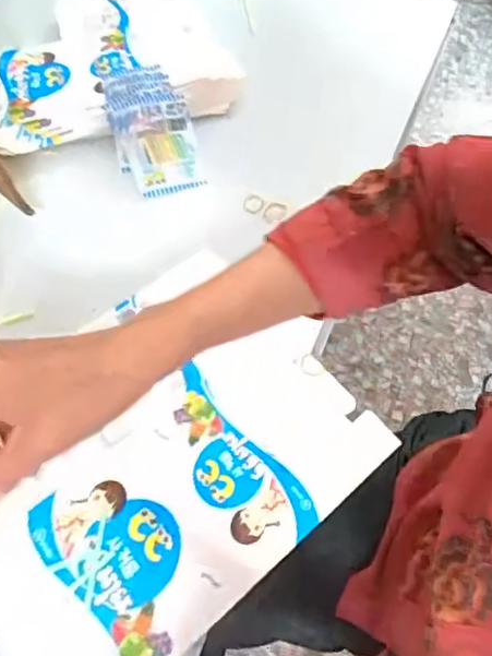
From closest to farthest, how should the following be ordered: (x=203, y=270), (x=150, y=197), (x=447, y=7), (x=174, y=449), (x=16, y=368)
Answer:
(x=16, y=368), (x=174, y=449), (x=203, y=270), (x=150, y=197), (x=447, y=7)

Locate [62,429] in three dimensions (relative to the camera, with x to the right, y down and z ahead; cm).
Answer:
(-8.7, 4.7, 32.4)

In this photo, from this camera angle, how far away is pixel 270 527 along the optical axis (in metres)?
0.429

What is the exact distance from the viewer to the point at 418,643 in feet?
1.327

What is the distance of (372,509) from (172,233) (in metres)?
0.292

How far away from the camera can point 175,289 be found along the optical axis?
52.9cm

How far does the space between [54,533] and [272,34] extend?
74.3 centimetres

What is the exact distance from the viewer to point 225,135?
64.1 centimetres

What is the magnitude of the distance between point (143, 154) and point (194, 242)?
0.119 meters

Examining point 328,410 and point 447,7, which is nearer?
point 328,410

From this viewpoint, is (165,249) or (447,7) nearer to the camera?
(165,249)

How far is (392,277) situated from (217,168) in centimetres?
30.4

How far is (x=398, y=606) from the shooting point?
1.397ft

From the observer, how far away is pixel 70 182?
602 mm

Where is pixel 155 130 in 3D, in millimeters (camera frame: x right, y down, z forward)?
(-88, -202, 606)

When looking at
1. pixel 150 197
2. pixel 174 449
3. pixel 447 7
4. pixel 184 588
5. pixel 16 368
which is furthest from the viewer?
pixel 447 7

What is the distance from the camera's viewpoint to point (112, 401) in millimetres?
326

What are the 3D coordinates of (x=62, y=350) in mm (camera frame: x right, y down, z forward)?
(-91, 9, 332)

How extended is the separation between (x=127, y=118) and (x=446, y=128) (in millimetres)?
1234

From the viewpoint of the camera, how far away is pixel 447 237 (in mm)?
347

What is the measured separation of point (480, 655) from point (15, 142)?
1.948 feet

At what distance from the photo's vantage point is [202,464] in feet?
1.505
